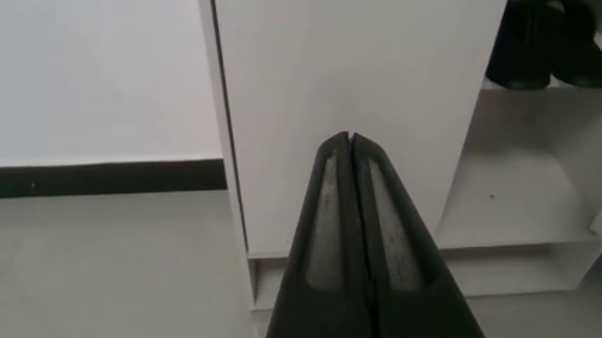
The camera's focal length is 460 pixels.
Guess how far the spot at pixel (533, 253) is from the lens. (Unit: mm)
862 mm
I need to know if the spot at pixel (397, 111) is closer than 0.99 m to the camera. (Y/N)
Y
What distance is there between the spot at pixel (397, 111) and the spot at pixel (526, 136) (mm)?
494 mm
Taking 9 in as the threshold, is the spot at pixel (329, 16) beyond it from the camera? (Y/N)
Y
